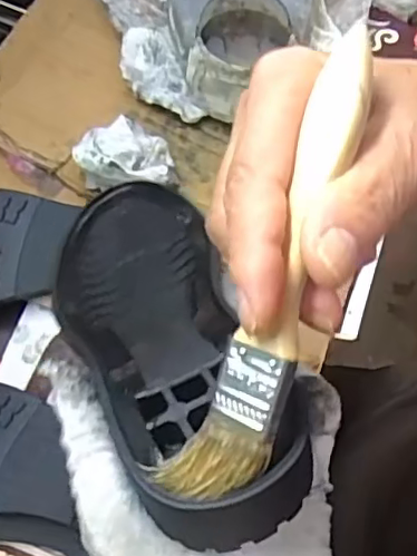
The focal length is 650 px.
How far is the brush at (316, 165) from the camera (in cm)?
18.8
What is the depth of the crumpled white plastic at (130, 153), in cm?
44.0
